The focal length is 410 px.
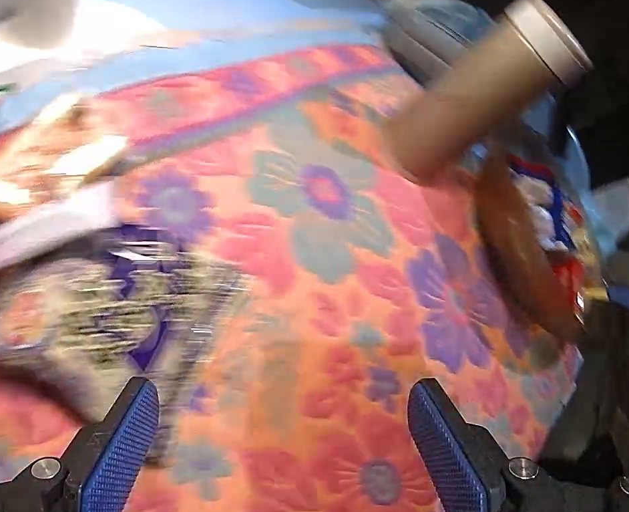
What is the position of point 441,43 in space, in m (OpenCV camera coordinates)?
(0.153, -0.249, 0.423)

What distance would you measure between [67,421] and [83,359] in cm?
4.5

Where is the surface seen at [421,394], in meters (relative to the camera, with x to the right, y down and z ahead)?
(0.029, 0.037, 0.104)

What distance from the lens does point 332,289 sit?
276 millimetres

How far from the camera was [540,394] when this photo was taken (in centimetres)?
36.8

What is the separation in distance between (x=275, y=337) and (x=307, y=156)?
0.468 feet

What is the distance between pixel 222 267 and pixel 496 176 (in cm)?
27.3

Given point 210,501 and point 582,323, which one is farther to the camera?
point 582,323

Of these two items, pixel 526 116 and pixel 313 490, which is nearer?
pixel 313 490

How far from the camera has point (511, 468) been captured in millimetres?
72

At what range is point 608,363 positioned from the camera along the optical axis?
101.8 centimetres

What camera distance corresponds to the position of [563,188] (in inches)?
18.44

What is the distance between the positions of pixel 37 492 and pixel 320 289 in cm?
22.4

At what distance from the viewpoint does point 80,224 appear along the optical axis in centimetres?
14.9

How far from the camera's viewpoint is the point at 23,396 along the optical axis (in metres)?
0.15

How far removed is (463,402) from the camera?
30.3cm
